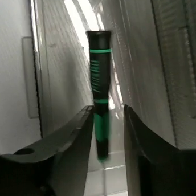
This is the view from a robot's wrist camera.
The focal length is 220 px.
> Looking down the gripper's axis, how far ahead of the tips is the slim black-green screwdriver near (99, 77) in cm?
Estimated 0.7 centimeters.
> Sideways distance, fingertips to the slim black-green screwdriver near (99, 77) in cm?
My estimate is 0.4 centimeters to the left.
